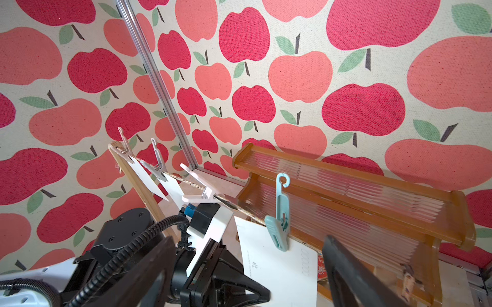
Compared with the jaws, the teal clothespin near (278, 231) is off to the right.
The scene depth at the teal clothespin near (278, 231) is 0.174 m.
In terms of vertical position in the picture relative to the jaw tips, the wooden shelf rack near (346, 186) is further up.
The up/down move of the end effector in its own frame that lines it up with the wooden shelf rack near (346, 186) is 0.166 m down.
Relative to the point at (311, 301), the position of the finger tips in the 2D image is higher.
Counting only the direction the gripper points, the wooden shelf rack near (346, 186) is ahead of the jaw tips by 0.262 m.
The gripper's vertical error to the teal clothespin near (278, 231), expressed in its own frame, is 0.060 m down.
